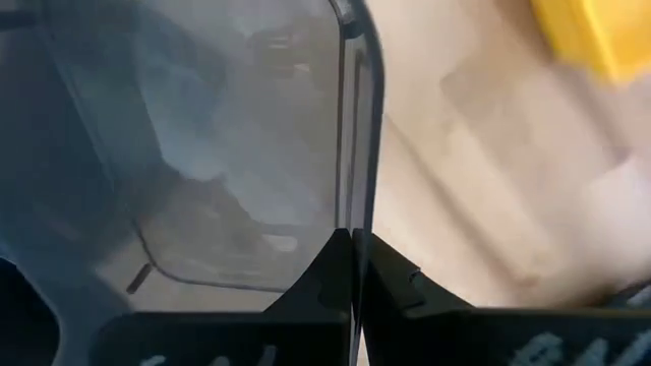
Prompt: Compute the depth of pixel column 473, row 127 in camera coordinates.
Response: 273 millimetres

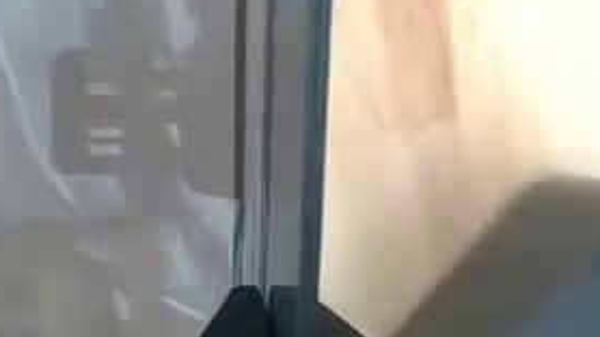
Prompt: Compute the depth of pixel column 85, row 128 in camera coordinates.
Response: 251 millimetres

